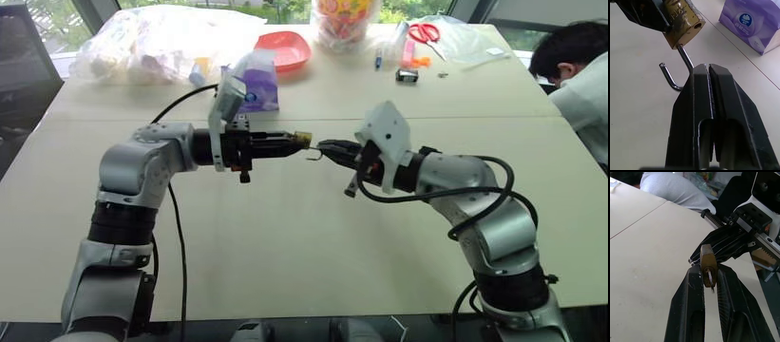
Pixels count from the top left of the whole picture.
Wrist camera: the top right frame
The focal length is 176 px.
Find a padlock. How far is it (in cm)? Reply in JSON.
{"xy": [682, 18], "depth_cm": 11.1}
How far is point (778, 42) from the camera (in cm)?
33.7
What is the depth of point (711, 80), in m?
0.077
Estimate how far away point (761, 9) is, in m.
0.294
